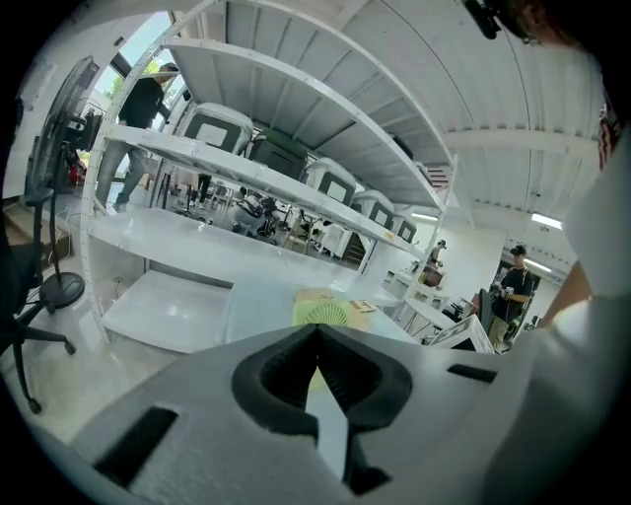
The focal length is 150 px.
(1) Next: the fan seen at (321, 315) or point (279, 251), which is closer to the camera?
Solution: The fan seen at (321, 315).
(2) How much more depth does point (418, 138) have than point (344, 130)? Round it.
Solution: 0.21 meters.
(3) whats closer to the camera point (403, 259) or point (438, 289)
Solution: Point (438, 289).
